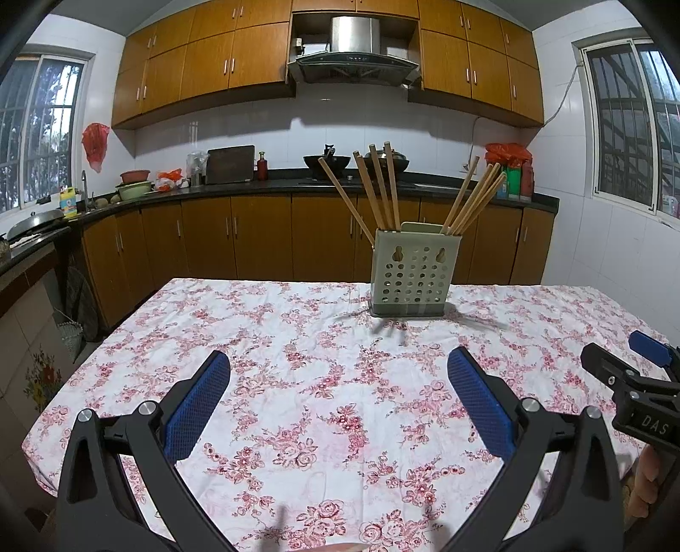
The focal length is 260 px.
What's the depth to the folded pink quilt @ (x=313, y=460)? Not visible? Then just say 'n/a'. n/a
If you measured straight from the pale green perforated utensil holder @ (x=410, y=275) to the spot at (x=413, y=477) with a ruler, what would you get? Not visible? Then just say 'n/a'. 11.5 in
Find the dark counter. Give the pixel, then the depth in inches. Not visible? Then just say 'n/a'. (x=238, y=187), 60.5 in
